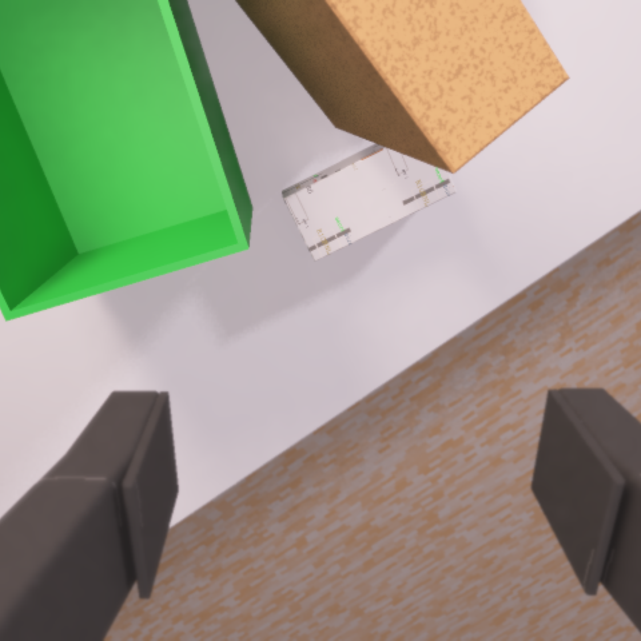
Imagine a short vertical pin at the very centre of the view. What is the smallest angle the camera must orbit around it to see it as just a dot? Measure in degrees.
20
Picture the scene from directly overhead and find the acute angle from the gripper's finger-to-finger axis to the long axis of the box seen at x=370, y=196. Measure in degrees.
26
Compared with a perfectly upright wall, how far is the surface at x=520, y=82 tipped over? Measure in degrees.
90
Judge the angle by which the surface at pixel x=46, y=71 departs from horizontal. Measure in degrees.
0
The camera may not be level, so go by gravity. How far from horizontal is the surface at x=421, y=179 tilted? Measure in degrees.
0
